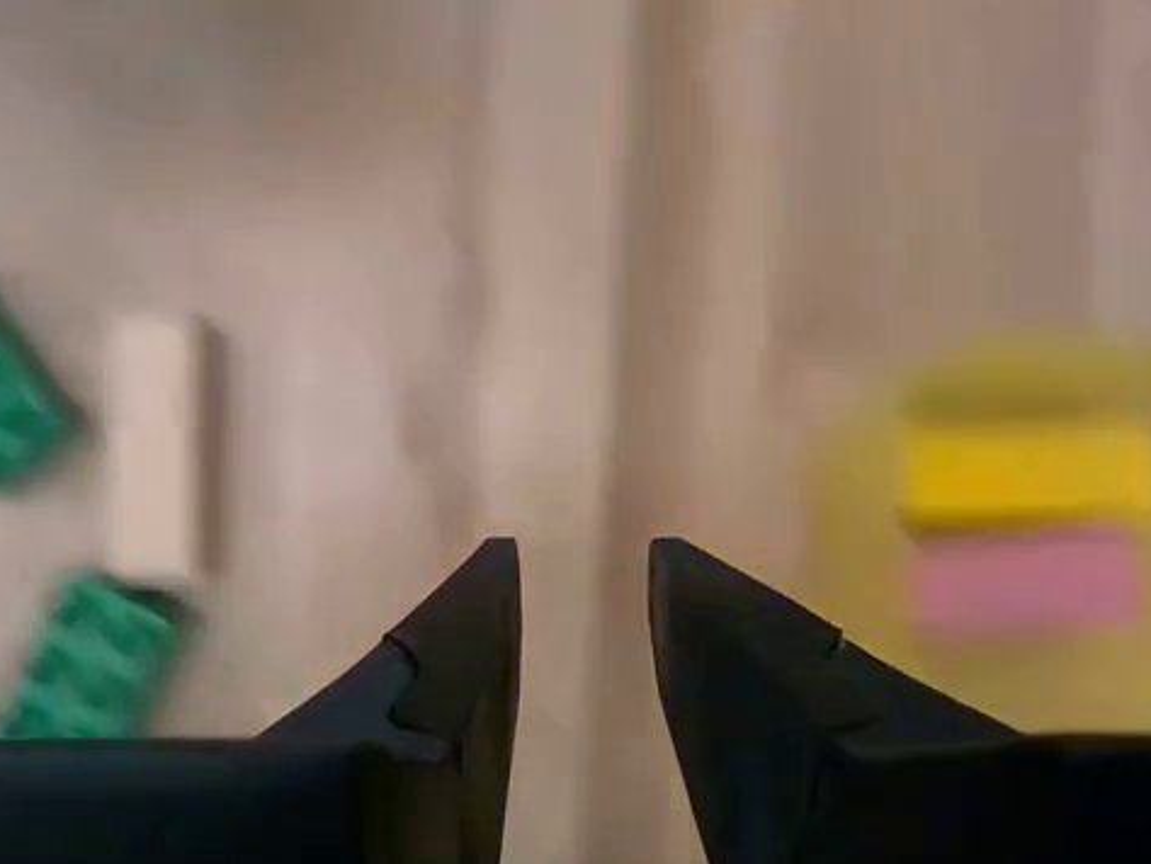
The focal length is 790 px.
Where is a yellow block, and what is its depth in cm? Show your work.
Position in the image: (994, 474)
Edges: (1034, 425), (1034, 520)
Apparent size = 520 − 425 = 95 px
Actual size ≈ 2.7 cm
Distance from the camera = focal length × actual size ÷ apparent size = 790 × 2.7 ÷ 95 = 22.5 cm
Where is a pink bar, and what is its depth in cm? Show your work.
Position in the image: (1025, 581)
Edges: (917, 586), (1140, 572)
Apparent size = √((1140 − 917)² + (586 − 572)²) = 223 px
Actual size ≈ 6.4 cm
Distance from the camera = focal length × actual size ÷ apparent size = 790 × 6.4 ÷ 223 = 22.7 cm
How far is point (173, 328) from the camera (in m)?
0.212
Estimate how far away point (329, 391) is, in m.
0.225
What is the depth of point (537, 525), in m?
0.224
